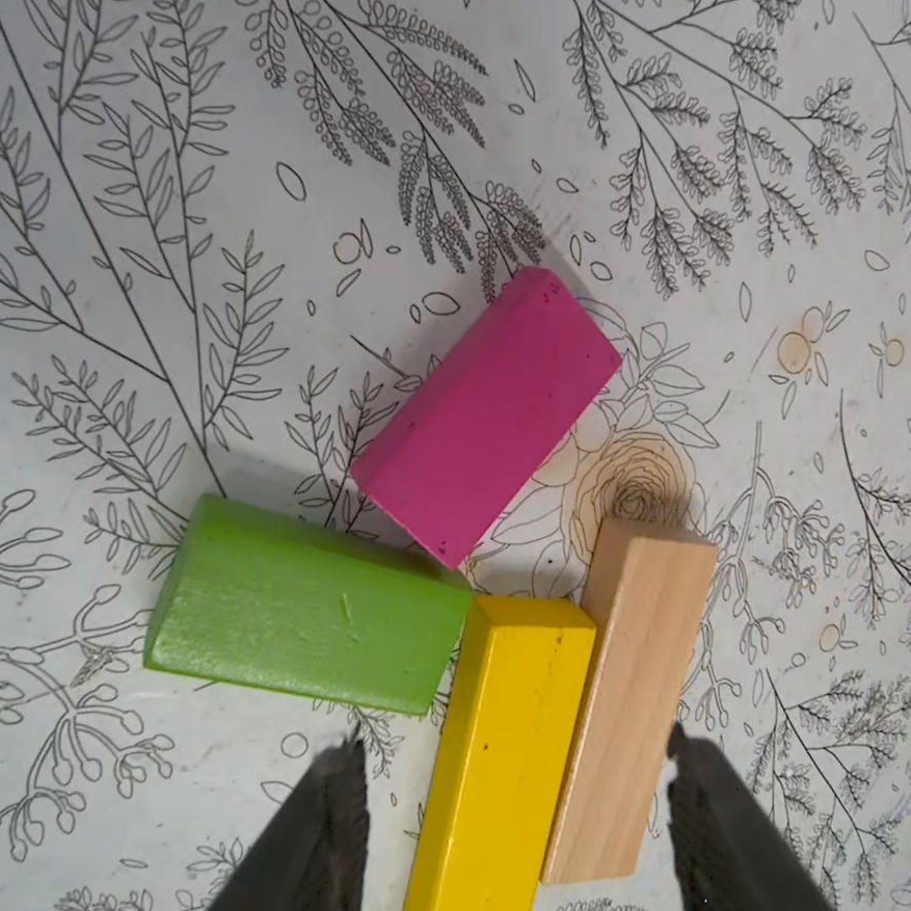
(1) Can I get the width of the pink block at pixel (x=477, y=429)?
Solution: Around 1.2 in.
(2) How long do you think the green block at pixel (x=303, y=611) is?
Solution: Around 2.4 in.
(3) I'd like the distance from the camera to the yellow block at pixel (x=526, y=645).
Solution: Around 6.7 in.
